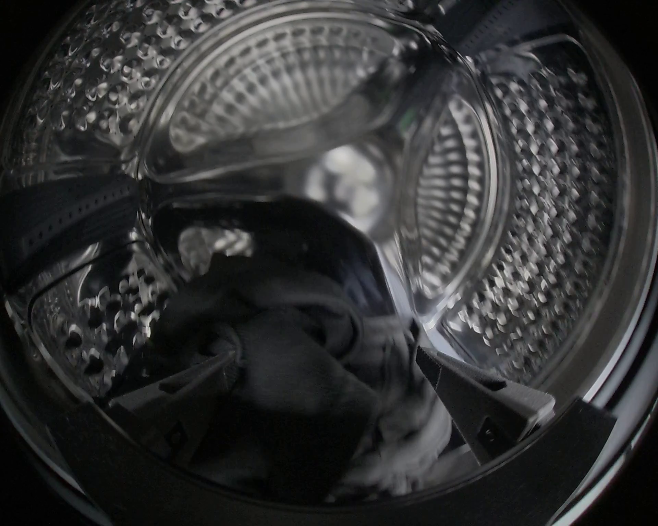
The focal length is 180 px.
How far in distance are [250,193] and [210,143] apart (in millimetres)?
69

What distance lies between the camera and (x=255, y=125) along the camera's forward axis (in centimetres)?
13.0

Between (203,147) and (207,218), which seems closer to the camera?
(203,147)

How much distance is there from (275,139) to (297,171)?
0.117 ft

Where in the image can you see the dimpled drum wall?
[548,171]

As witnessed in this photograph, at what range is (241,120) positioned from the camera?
0.421 ft

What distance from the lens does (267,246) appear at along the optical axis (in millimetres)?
193

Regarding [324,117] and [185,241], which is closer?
[324,117]

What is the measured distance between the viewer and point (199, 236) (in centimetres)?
18.3

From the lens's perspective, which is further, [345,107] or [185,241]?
[185,241]

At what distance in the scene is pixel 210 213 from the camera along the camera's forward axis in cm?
17.0

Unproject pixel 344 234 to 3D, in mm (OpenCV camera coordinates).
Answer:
(16, -28, 178)

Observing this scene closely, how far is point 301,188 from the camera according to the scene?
0.15 meters

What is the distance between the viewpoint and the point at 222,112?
126mm

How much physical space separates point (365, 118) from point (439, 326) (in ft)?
0.95

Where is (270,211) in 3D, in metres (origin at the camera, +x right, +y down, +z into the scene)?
(-0.058, -0.051, 0.170)

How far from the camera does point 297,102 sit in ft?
0.40

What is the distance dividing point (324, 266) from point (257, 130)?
0.501 feet
